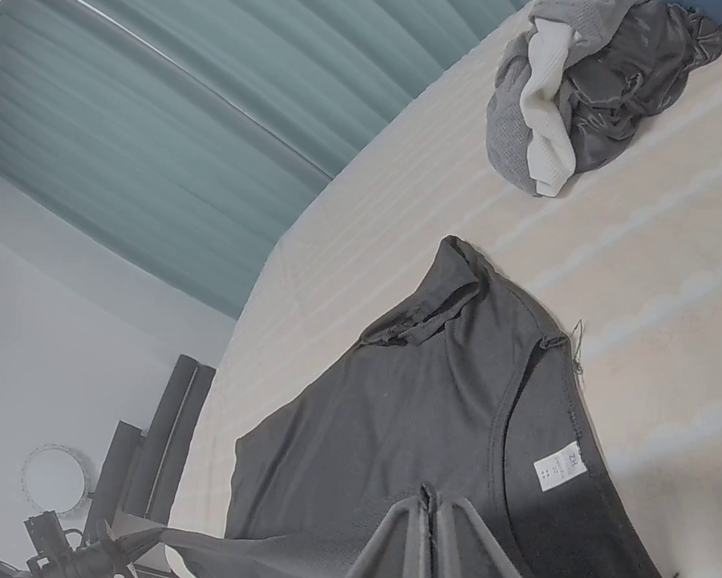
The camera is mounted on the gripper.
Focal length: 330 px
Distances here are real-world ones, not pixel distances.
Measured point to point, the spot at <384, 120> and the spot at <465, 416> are 1583 millimeters apart.
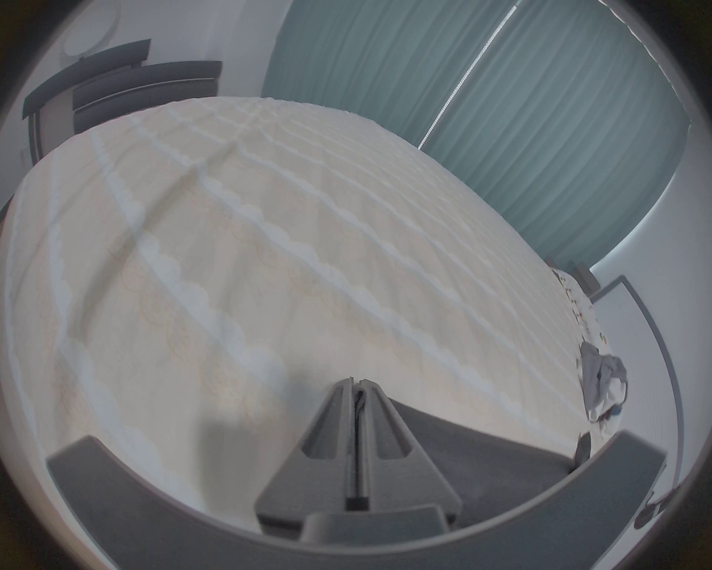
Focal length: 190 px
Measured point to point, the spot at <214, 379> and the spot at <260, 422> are 31 millimeters apart.
